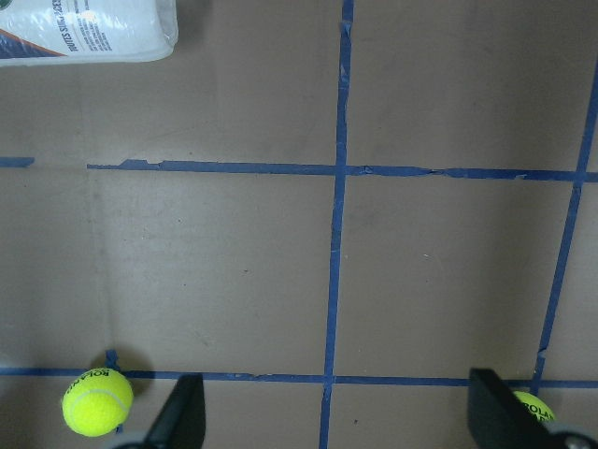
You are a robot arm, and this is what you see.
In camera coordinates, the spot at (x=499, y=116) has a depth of 41 cm.
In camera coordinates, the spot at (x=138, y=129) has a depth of 42 cm.
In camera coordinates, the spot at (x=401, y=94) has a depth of 41 cm.
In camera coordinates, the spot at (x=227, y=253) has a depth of 45 cm.
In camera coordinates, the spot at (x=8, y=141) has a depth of 42 cm.
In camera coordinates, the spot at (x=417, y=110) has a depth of 41 cm.
